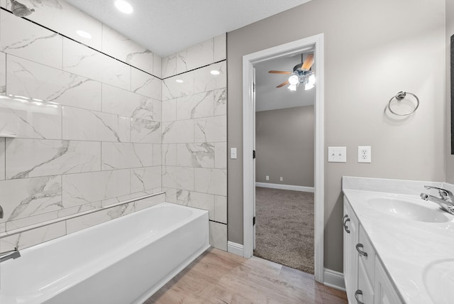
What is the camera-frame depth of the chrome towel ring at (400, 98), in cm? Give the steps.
Opposite edges: (387, 103), (419, 103)
Physical size across the view ≈ 24.3 cm
Size in pixels = 419 − 387 = 32 px
Focal length ≈ 180 px
Depth = focal length × physical size / size in pixels = 180 × 24.3 / 32 = 136.7 cm
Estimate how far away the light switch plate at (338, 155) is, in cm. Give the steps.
Opposite edges: (327, 154), (346, 154)
Physical size across the view ≈ 16.4 cm
Size in pixels = 346 − 327 = 19 px
Depth = focal length × physical size / size in pixels = 180 × 16.4 / 19 = 155.4 cm
